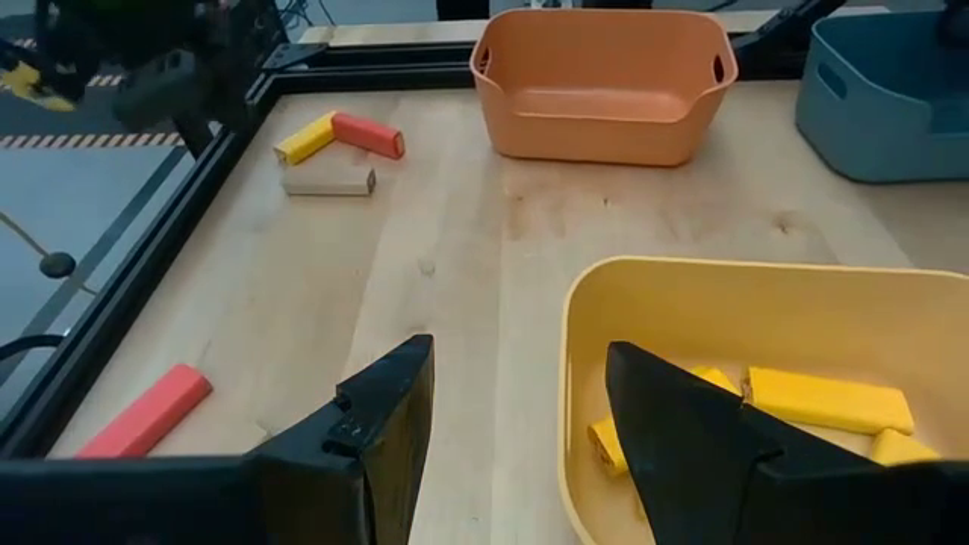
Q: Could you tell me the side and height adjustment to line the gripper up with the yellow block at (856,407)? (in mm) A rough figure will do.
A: 180 to the right; 94 down
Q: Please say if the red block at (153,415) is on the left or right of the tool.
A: left
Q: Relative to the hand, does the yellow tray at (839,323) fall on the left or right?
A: right
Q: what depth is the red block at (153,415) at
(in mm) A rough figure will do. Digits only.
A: 276
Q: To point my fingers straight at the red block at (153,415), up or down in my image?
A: down
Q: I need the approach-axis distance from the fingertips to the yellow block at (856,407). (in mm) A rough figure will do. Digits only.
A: 118
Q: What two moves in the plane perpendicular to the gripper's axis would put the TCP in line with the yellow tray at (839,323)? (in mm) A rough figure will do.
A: 171 to the right; 53 down
